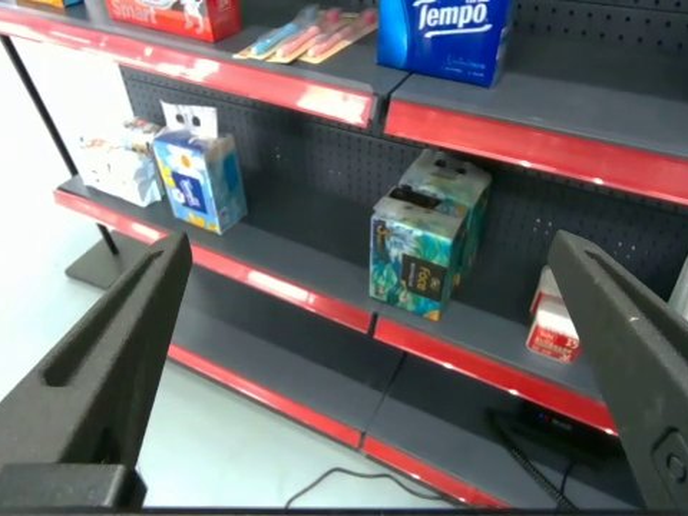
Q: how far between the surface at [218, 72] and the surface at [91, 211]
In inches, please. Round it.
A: 22 inches.
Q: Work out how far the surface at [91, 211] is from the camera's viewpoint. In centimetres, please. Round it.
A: 103 centimetres.
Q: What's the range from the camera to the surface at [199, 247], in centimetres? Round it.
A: 92 centimetres.
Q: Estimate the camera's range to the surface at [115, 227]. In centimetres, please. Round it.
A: 101 centimetres.
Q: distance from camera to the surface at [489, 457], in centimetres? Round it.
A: 97 centimetres.
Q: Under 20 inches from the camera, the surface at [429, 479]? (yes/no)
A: No.
